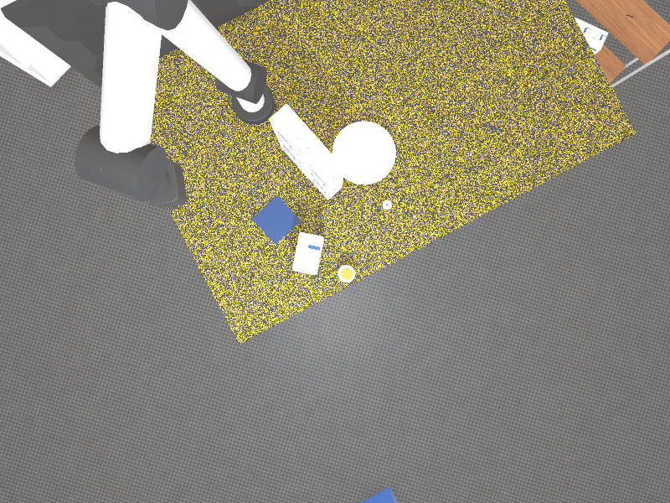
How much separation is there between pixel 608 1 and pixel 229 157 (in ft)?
4.577

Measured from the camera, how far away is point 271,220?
47.86 inches

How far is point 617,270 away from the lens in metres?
2.002

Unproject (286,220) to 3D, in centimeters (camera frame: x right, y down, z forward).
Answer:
(-13.5, -8.6, 121.6)

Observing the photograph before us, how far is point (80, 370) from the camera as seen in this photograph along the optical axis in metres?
1.972

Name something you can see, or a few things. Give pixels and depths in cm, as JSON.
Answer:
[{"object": "bowl", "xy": [364, 152], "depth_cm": 122.7}, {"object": "tile", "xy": [275, 220], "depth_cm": 121.6}, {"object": "box", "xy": [307, 152], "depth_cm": 96.3}, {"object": "bottle", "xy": [346, 273], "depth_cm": 112.6}]

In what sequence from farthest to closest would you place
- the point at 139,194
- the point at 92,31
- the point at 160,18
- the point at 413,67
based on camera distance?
1. the point at 413,67
2. the point at 92,31
3. the point at 139,194
4. the point at 160,18

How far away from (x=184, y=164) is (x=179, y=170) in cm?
40.3

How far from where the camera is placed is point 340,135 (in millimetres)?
1197

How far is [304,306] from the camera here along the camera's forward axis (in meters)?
1.222

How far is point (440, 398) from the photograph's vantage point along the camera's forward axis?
1.984 metres

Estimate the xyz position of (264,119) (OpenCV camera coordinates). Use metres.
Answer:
(-0.197, -0.368, 1.209)

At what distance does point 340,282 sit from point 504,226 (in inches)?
43.67

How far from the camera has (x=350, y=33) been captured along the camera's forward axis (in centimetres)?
123.7

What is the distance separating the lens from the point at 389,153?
1.208m

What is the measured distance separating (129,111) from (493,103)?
3.277 feet

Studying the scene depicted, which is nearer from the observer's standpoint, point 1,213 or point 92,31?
point 92,31

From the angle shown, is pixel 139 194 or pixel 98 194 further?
pixel 98 194
